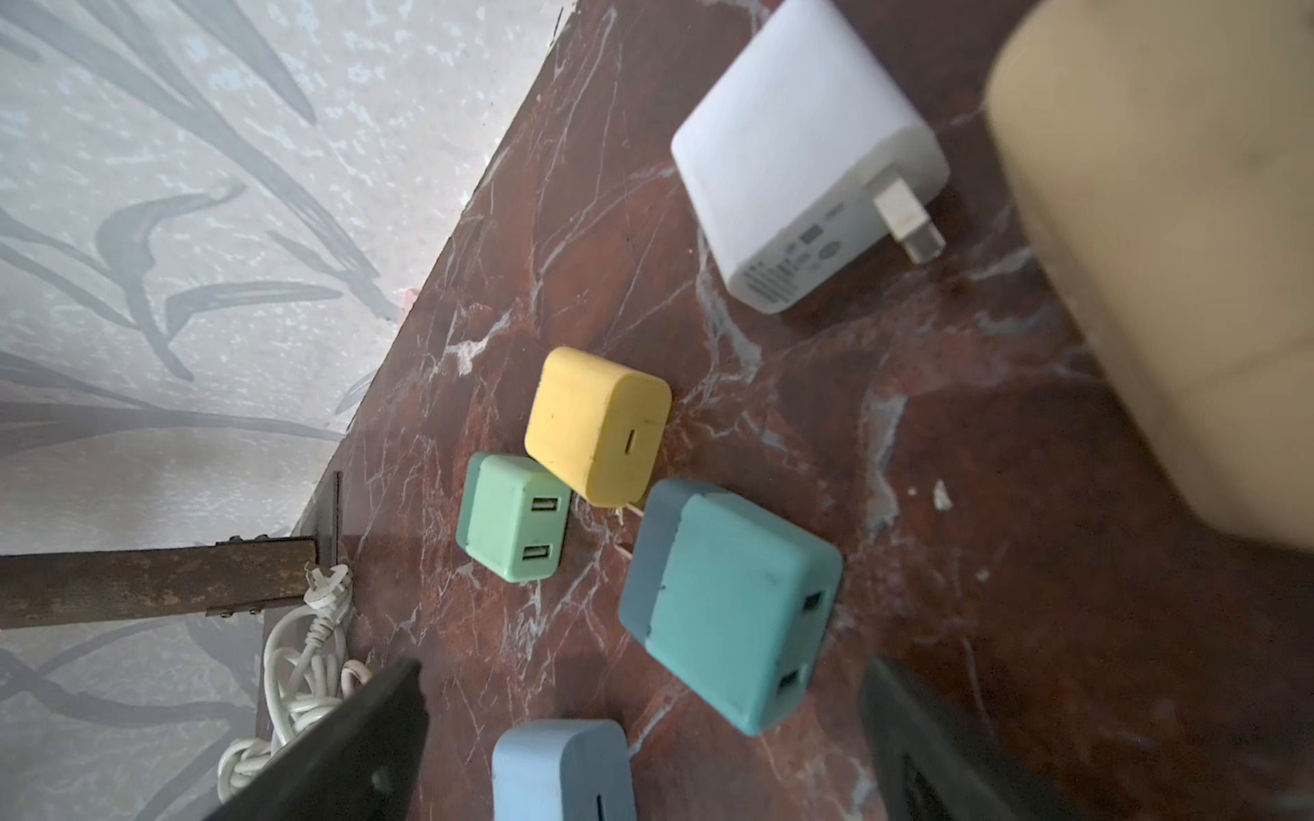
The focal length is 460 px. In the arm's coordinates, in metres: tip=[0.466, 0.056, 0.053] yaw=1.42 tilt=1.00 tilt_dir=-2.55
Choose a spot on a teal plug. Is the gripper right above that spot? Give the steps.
Teal plug: pixel (732, 583)
Going straight down, the gripper lands at: (703, 658)
Gap right in the image: about 0.009 m
Gap up in the image: about 0.016 m
Image right, in the arm's axes = (cos(yaw), sin(yaw)) = (cos(1.42), sin(1.42)) = (0.150, 0.989)
Image up, in the arm's axes = (-sin(yaw), cos(yaw)) = (-0.989, 0.150)
Move = gap right * image right + gap up * image up = 0.009 * (0.150, 0.989) + 0.016 * (-0.989, 0.150) = (-0.014, 0.011) m
New position = tip + move = (0.466, 0.056) + (-0.014, 0.011) = (0.452, 0.067) m
Length of the move = sqrt((-0.014)^2 + 0.011^2) = 0.018 m
Lined up (within 0.02 m)? 0.018 < 0.02, so yes
